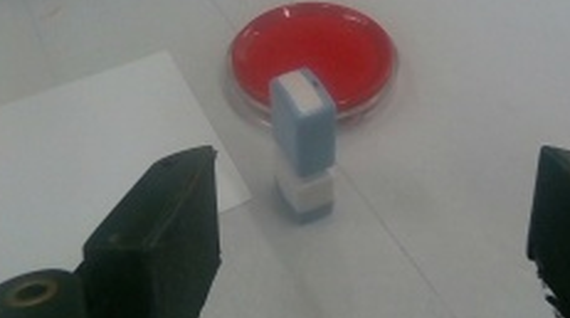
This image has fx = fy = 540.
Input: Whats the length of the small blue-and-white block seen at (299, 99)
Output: Around 0.036 metres long.
